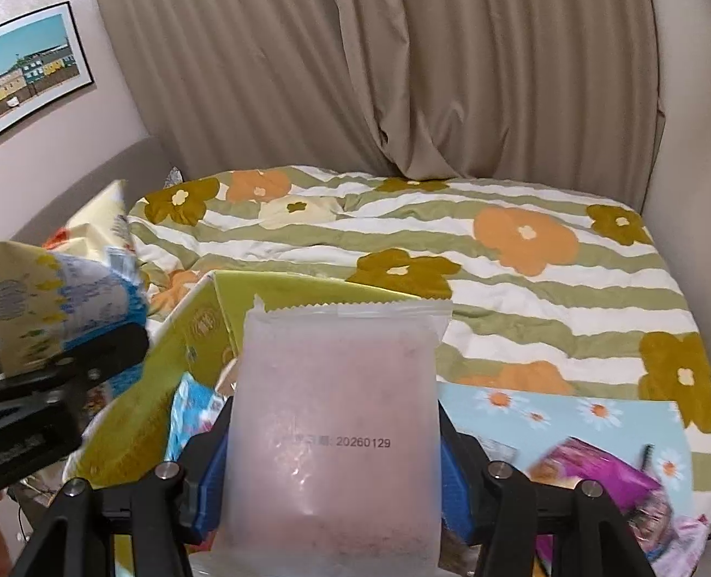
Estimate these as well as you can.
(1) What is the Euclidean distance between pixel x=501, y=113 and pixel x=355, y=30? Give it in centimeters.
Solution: ~58cm
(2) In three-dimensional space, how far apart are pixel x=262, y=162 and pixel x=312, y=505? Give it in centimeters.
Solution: ~142cm
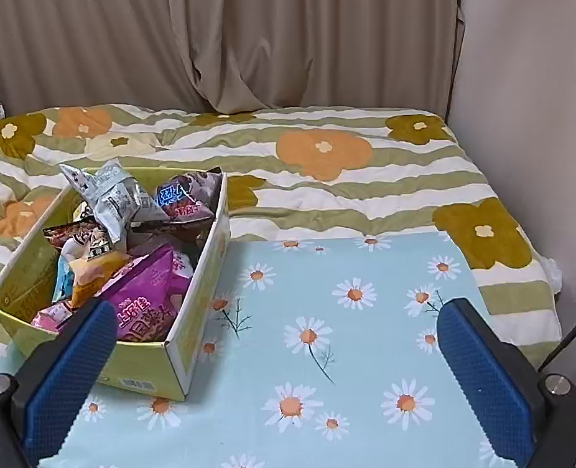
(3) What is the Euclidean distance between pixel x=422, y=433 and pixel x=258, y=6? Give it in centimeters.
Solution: ~141cm
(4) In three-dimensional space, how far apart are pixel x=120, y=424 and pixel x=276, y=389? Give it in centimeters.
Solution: ~18cm
